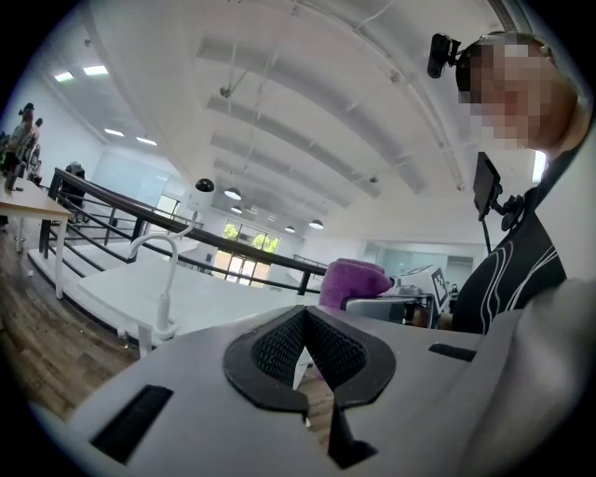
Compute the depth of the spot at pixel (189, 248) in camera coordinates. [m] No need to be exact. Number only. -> 5.3
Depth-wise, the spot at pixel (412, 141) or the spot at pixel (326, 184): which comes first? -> spot at pixel (412, 141)
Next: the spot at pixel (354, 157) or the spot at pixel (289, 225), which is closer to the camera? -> spot at pixel (354, 157)
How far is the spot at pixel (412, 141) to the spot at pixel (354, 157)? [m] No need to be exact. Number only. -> 1.5
